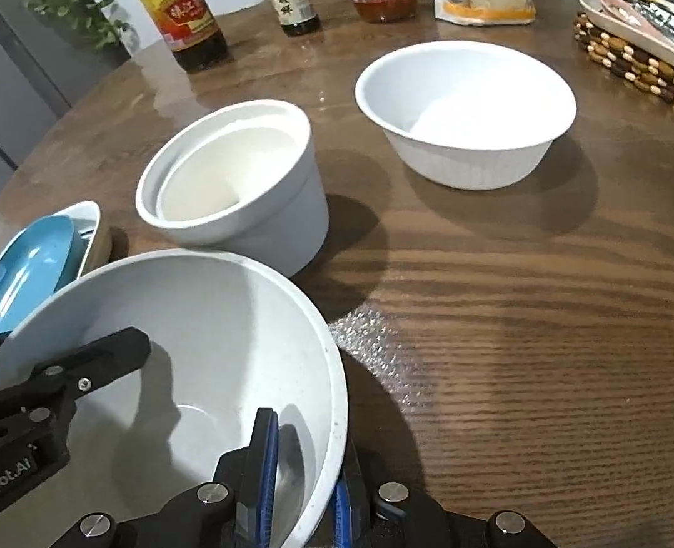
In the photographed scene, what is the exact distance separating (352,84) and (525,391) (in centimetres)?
25.8

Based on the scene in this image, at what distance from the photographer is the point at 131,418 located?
142mm

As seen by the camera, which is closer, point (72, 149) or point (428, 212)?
point (428, 212)

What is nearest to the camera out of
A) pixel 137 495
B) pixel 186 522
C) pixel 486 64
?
pixel 186 522

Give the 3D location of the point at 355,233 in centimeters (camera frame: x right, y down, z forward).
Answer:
(1.0, -2.1, 19.8)

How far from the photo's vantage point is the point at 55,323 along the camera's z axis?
128mm

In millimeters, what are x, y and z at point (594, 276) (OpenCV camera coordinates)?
(124, -3, 156)

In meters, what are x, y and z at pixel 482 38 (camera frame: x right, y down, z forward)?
(0.145, -0.230, 0.305)

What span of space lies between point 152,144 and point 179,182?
187 mm

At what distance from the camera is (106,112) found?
0.42 meters

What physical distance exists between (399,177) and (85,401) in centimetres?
19.7

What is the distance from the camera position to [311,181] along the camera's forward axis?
16.4 cm

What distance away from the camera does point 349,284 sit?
0.18 meters

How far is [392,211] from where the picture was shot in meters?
0.20

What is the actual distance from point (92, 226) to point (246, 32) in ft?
1.19

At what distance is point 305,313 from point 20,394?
97 millimetres

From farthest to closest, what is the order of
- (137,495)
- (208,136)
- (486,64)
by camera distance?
(486,64) → (208,136) → (137,495)

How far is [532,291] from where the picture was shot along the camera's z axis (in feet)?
0.52

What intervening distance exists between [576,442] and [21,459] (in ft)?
0.61

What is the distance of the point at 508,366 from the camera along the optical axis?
14.4cm

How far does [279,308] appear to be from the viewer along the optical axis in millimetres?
129

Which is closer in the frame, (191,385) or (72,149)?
(191,385)
